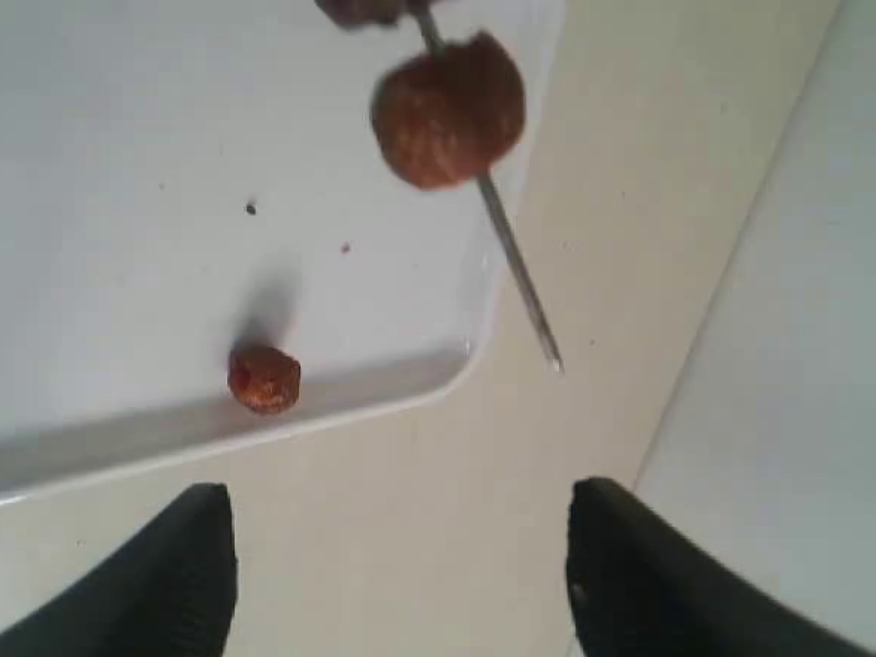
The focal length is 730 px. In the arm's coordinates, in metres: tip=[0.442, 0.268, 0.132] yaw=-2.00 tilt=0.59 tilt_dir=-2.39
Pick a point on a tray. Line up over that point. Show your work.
Tray: at (103, 138)
Spot straight below the gripper: (143, 212)
Error right in the image ≈ -0.007 m
Error up in the image ≈ 0.023 m
Image right, in the arm's axes = (cos(yaw), sin(yaw)) = (cos(-2.00), sin(-2.00)) = (-0.416, -0.909)
Image up, in the arm's axes = (-sin(yaw), cos(yaw)) = (0.909, -0.416)
Move = error right × image right + error up × image up = -0.007 × (-0.416, -0.909) + 0.023 × (0.909, -0.416) = (0.024, -0.003) m
Goal = tip + move = (0.442, 0.268) + (0.024, -0.003) = (0.466, 0.265) m
Length of the move = √(0.024² + (-0.003)²) = 0.024 m
Lined up to begin with (within 0.02 m)? 0.024 ≥ 0.02, so no
